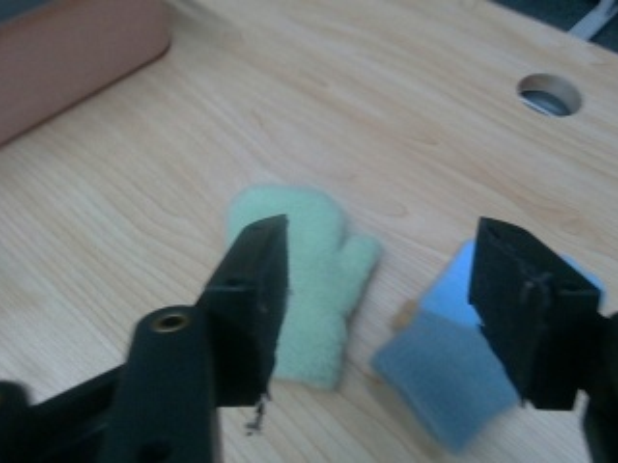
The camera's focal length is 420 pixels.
How far off is the blue glove @ <456, 359> from whoever took this picture?
a: 10 cm b: 20 cm

b: 20 cm

what is distance of the spot at <321, 195> to the camera
a: 12 cm b: 50 cm c: 25 cm d: 101 cm

c: 25 cm

From this vantage point, how far off is the spot at <22, 141>?
a: 17 cm b: 31 cm c: 55 cm

b: 31 cm

Camera distance of the spot at <309, 415>?
a: 79 cm b: 40 cm c: 20 cm

c: 20 cm

How much distance separates the camera from the spot at <253, 215>?
a: 24 cm b: 12 cm c: 6 cm

a: 24 cm

For the log: distance between the spot at <22, 141> and the blue glove @ <456, 359>?
a: 63 cm b: 32 cm c: 45 cm

b: 32 cm

So how far is the spot at <309, 415> from the spot at <321, 195>?
a: 12 cm b: 5 cm

a: 12 cm

